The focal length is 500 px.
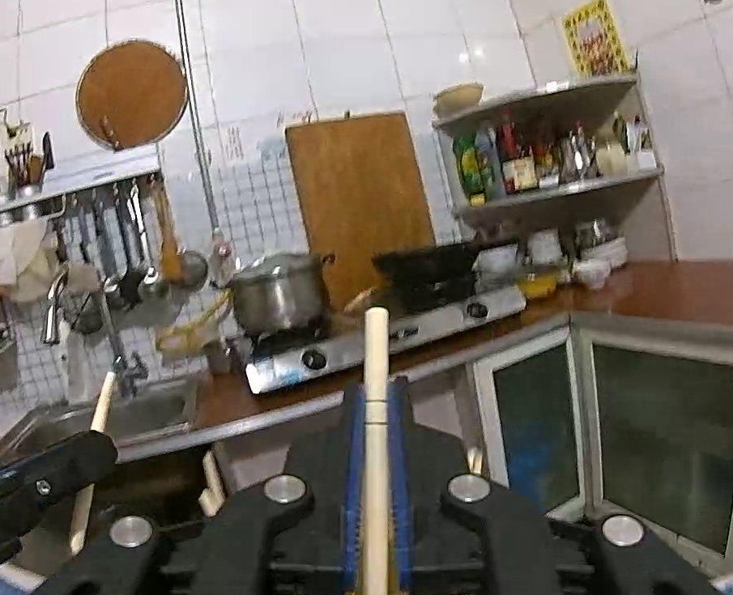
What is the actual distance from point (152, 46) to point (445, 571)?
165.9 centimetres

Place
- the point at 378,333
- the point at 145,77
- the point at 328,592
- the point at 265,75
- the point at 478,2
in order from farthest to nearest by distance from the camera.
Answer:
the point at 478,2 > the point at 265,75 > the point at 145,77 > the point at 378,333 > the point at 328,592

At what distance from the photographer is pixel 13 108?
3.980 ft

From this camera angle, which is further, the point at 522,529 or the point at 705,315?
the point at 705,315

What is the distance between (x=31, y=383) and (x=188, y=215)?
746 millimetres

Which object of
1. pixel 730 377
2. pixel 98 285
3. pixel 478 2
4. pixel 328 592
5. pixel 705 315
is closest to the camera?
pixel 328 592

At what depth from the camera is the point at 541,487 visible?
1.25 metres

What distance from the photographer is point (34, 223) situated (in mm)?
1167

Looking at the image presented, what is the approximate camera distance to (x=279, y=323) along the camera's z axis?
3.813 feet

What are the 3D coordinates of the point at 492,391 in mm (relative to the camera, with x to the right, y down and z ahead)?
(296, 225, 1148)

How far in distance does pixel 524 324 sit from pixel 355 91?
0.96m

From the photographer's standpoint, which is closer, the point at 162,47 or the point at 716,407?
the point at 716,407

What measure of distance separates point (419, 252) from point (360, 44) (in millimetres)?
841

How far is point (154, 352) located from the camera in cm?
138.8

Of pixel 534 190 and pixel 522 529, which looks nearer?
pixel 522 529

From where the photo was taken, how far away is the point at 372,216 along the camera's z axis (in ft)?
5.27

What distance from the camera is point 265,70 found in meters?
1.49

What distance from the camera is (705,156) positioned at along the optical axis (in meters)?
1.21

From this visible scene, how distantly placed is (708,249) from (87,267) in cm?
181.4

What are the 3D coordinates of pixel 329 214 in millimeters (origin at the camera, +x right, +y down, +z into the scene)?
(-118, -262, 1559)

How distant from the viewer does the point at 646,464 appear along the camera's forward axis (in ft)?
3.54

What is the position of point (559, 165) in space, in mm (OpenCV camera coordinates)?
(632, -425, 1509)

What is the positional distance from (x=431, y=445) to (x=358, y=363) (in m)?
1.02
